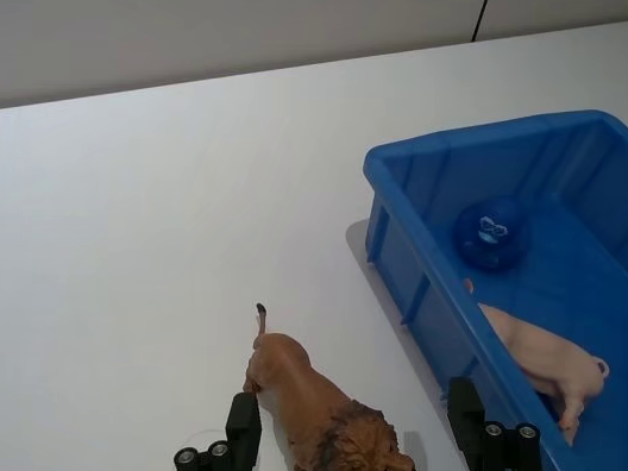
<question>How far off is the spot at pixel (x=535, y=39) from whoever took this picture, in millimetres?</question>
<answer>511 millimetres</answer>
<question>Would you say the spot at pixel (x=559, y=318) sits under 530 millimetres away from the camera?</question>
<answer>Yes</answer>
<question>Out of the spot at pixel (x=427, y=396) and the spot at pixel (x=496, y=377), which one is the farther away?</question>
<answer>The spot at pixel (x=427, y=396)</answer>
<question>How far away from the viewer does the spot at pixel (x=356, y=182) sit, in millimetres?</question>
<answer>334 millimetres</answer>
<question>What distance separates the spot at pixel (x=88, y=107) from the camera, in millimetres?</question>
<answer>358 millimetres</answer>
